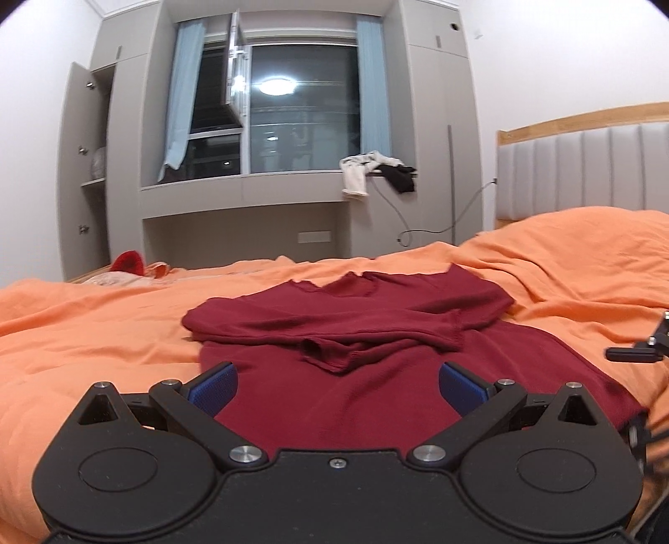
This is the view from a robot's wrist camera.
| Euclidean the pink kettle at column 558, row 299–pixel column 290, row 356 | Pink kettle not found. |
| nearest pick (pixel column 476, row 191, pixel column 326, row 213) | Pixel column 476, row 191. |
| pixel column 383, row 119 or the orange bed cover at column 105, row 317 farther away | Pixel column 383, row 119. |
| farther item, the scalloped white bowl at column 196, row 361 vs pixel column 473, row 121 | Can't see any scalloped white bowl. |
